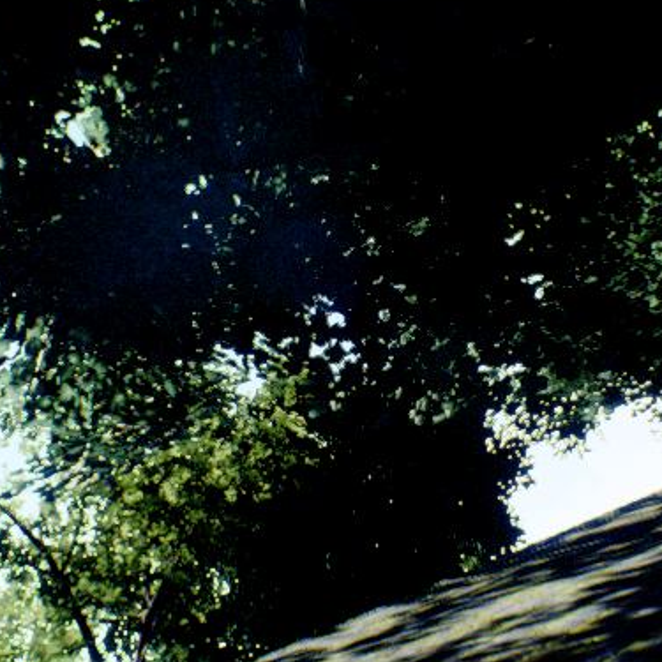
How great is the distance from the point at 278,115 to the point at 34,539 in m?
21.2

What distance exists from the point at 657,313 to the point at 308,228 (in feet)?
76.3

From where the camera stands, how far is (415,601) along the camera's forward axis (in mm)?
7789

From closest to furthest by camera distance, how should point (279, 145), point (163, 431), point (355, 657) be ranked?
point (355, 657) → point (279, 145) → point (163, 431)

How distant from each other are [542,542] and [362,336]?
534 cm

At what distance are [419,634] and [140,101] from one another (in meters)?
7.71

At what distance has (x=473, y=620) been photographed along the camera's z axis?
18.1 feet

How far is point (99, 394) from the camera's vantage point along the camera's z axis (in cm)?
881

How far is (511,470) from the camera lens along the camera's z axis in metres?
36.0

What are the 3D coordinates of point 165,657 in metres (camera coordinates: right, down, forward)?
(-10.87, 21.74, 39.74)

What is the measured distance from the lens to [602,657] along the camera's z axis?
3.42m

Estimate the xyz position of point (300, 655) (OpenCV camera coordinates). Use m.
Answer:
(-0.32, 3.78, 6.79)

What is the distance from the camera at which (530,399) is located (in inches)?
1381

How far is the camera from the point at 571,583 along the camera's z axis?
5626mm

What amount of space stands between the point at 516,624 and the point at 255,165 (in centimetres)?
731

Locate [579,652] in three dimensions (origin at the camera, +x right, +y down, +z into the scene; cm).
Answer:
(164, 210, 365)

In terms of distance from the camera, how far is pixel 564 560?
6.97 metres

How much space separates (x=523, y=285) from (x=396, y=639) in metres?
3.90

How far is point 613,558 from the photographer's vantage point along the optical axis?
6.07 m

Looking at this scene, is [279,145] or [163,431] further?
[163,431]

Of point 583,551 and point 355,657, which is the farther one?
point 583,551

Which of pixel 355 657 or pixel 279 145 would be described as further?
pixel 279 145

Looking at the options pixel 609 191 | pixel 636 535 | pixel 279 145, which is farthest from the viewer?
pixel 609 191
